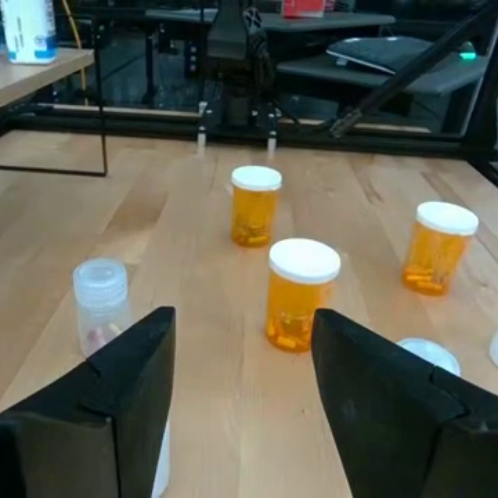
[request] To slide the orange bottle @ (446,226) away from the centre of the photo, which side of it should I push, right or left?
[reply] left
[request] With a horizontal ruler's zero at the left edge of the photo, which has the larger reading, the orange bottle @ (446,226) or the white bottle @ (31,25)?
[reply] the orange bottle
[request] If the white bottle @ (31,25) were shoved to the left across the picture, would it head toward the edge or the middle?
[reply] the edge
